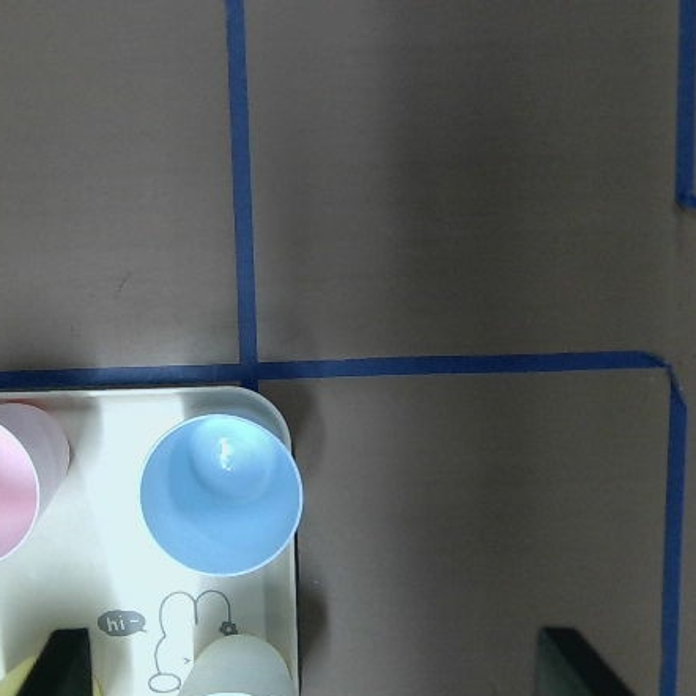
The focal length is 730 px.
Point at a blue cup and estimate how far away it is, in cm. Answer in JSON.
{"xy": [219, 479], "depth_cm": 41.2}
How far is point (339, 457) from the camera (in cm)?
41.3
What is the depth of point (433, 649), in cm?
42.5
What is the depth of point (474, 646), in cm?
42.3
